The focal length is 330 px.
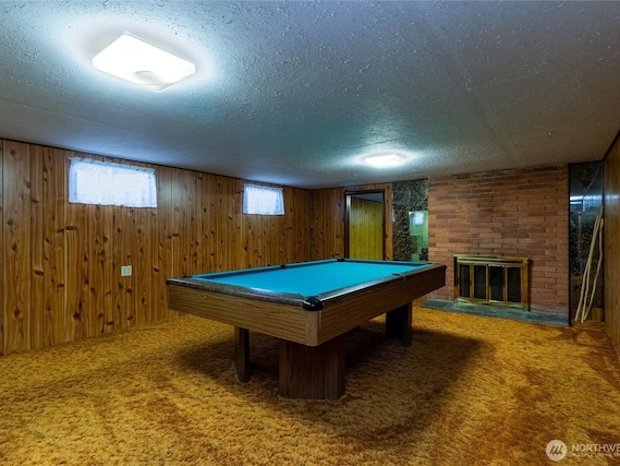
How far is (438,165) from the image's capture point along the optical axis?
420cm

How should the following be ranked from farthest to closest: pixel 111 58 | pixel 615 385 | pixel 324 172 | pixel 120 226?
pixel 324 172 → pixel 120 226 → pixel 615 385 → pixel 111 58

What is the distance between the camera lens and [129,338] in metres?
3.36

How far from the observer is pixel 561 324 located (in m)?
3.92

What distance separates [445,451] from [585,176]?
13.3 ft

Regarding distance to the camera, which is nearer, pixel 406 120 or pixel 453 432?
pixel 453 432

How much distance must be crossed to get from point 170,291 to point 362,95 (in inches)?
75.3

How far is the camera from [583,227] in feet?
13.8

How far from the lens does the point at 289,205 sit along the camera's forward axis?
239 inches

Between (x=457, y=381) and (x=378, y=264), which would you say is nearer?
(x=457, y=381)

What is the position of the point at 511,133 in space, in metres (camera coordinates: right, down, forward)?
(1.69, -0.83, 2.88)

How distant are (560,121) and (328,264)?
8.28 ft

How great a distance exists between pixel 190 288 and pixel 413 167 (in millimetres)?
3186

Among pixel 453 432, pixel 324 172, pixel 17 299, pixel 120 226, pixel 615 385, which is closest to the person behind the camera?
pixel 453 432

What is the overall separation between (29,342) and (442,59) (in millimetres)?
3975

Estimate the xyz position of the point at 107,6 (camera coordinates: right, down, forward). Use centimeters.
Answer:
(-73, -81, 117)

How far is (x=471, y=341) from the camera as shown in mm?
3398

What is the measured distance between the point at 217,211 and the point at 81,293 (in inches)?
77.6

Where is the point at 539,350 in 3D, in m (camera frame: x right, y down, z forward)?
(2.08, 1.07, 3.12)

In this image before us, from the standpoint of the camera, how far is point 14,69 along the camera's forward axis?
1609 mm

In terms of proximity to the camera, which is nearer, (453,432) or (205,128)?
(453,432)

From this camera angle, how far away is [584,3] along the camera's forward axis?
4.02ft

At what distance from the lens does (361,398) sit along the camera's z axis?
2.23 metres
